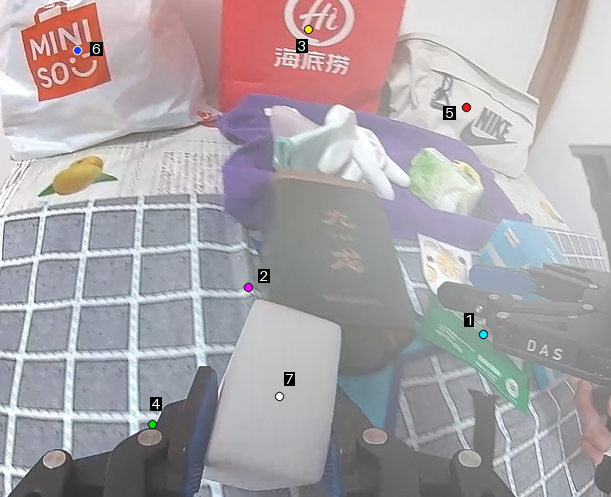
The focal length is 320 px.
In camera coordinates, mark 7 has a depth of 8.9 centimeters.
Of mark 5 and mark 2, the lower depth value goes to mark 2.
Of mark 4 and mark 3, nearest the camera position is mark 4.
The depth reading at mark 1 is 23.9 centimeters.
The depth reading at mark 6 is 20.1 centimeters.
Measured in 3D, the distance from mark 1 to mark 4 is 25.7 centimeters.
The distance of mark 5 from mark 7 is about 50.8 centimeters.
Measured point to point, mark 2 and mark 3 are 32.6 centimeters apart.
